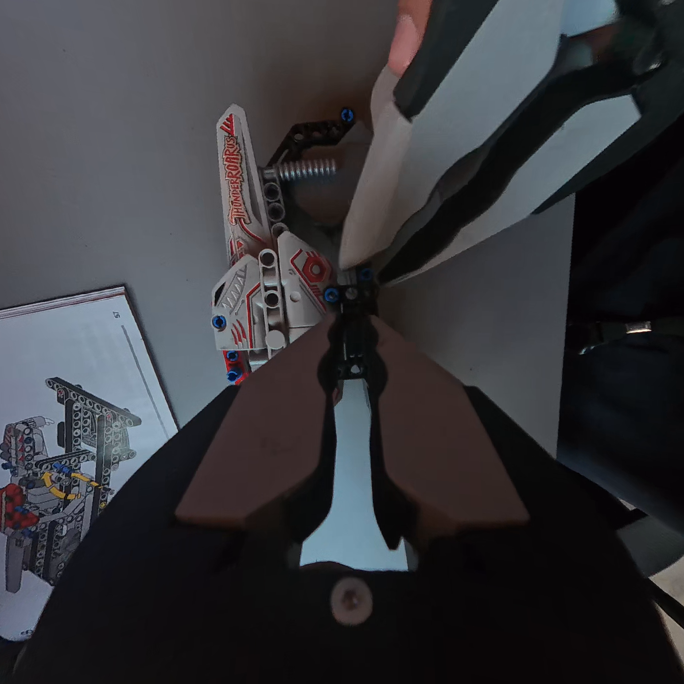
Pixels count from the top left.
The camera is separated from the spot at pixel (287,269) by 0.144 metres.
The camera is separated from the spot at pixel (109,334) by 0.190 metres.
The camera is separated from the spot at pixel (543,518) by 0.062 metres.
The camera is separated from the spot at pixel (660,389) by 0.247 metres.
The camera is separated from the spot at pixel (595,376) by 0.284 metres.
